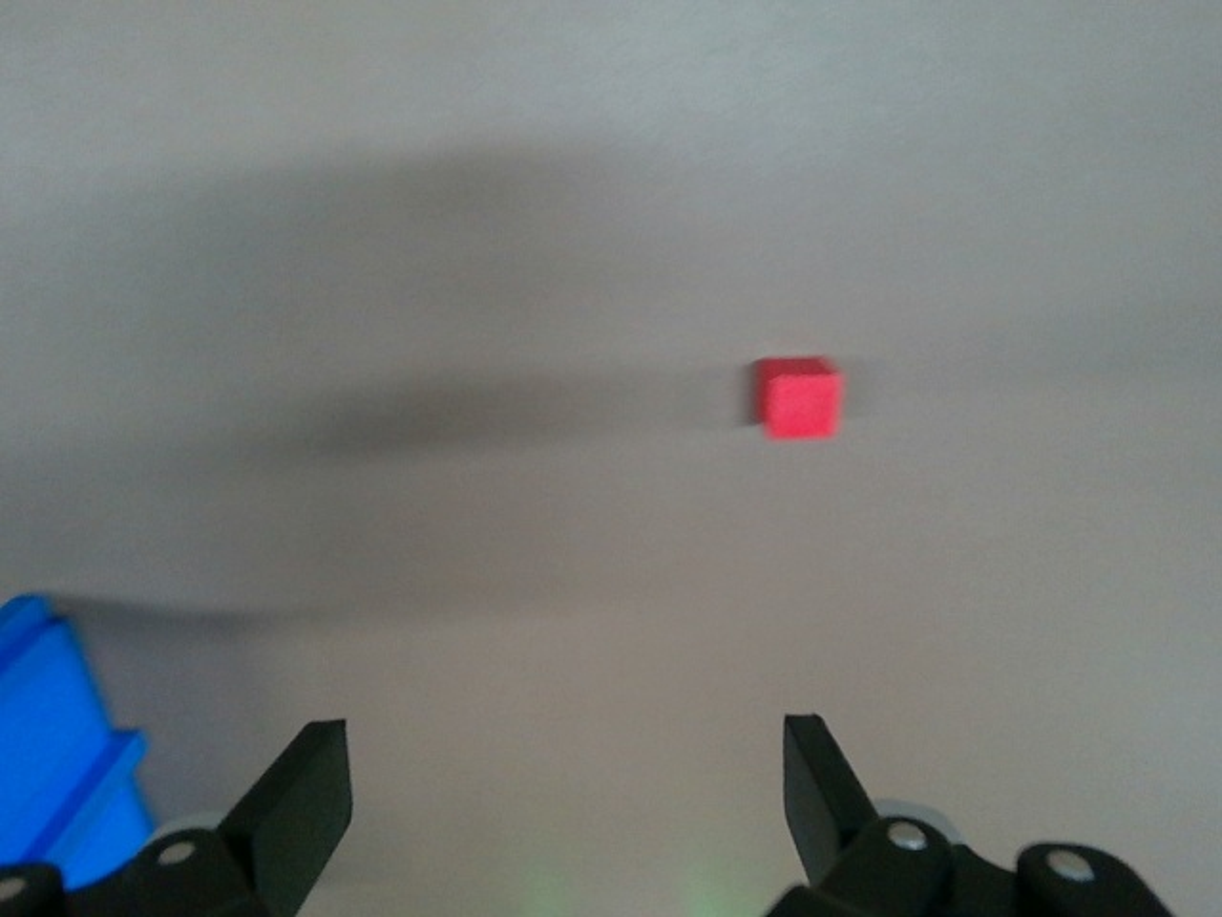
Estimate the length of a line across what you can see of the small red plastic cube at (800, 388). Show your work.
Real size ≈ 4.4 cm
Opposite edges: (800, 358), (800, 438)
Apparent size = 438 - 358 = 80 px
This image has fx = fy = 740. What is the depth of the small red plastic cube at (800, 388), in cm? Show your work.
Depth = focal length · real size / apparent size = 740 · 4.4 / 80 = 40.7 cm
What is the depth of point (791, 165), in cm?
36.3
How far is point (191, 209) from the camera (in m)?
0.367
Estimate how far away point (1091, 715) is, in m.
0.521
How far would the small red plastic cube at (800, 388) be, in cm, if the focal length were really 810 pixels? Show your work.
Depth = focal length · real size / apparent size = 810 · 4.4 / 80 = 44.6 cm
